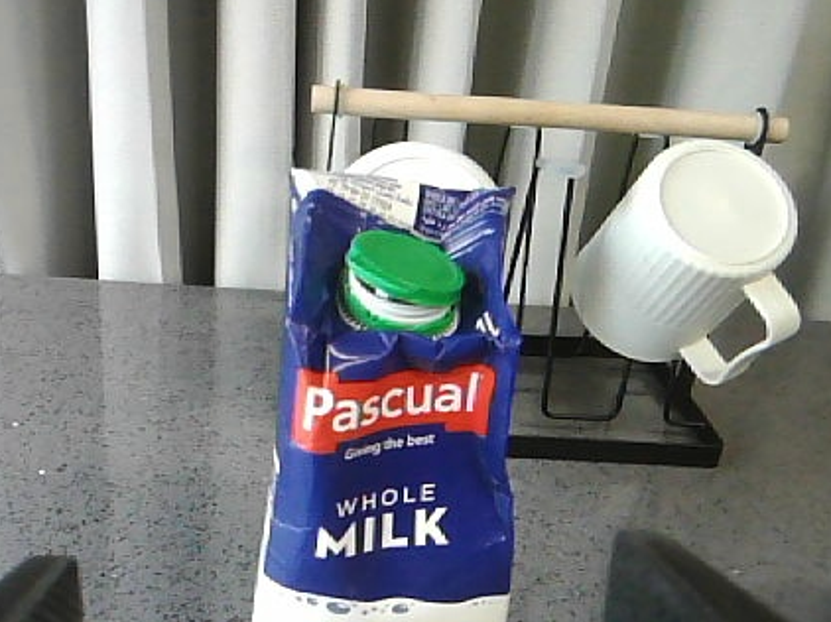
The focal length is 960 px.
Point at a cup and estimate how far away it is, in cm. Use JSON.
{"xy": [696, 237], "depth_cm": 44.1}
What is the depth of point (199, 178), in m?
0.678
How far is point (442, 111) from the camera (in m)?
0.486
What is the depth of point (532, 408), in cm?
55.3
